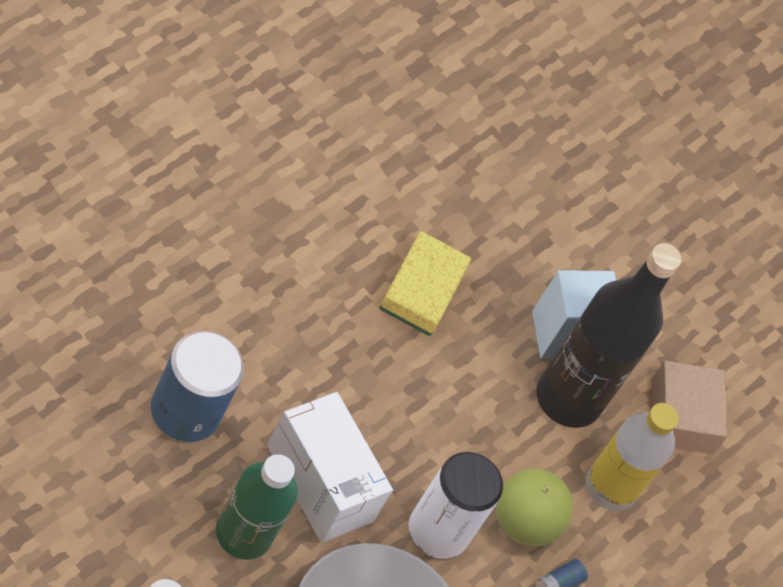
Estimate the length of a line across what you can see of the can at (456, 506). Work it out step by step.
Actual size ≈ 6.4 cm
Edge pixels: (428, 487), (482, 523)
Apparent size = √((482 − 428)² + (523 − 487)²) = 65 px
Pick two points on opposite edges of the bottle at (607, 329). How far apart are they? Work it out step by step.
Actual size ≈ 7.5 cm
Edge pixels: (582, 312), (644, 354)
Apparent size = √((644 − 582)² + (354 − 312)²) = 75 px
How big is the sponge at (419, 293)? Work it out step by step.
Actual size ≈ 10.0 cm
Edge pixels: (404, 323), (446, 244)
Apparent size = √((446 − 404)² + (323 − 244)²) = 89 px
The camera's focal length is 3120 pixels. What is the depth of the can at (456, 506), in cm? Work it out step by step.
Distance from the camera = focal length × actual size / apparent size = 3120 × 6.4 / 65 = 307.2 cm
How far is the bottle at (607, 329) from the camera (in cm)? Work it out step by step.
Distance from the camera = focal length × actual size / apparent size = 3120 × 7.5 / 75 = 312.0 cm
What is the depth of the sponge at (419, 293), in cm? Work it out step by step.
Distance from the camera = focal length × actual size / apparent size = 3120 × 10.0 / 89 = 350.6 cm
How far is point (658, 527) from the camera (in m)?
3.28
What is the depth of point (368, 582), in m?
3.15
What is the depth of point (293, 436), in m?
3.14
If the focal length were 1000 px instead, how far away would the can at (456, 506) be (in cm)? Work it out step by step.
Distance from the camera = focal length × actual size / apparent size = 1000 × 6.4 / 65 = 98.5 cm
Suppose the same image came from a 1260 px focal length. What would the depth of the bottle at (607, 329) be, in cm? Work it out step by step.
Distance from the camera = focal length × actual size / apparent size = 1260 × 7.5 / 75 = 126.0 cm
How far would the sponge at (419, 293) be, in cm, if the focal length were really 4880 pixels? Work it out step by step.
Distance from the camera = focal length × actual size / apparent size = 4880 × 10.0 / 89 = 548.3 cm
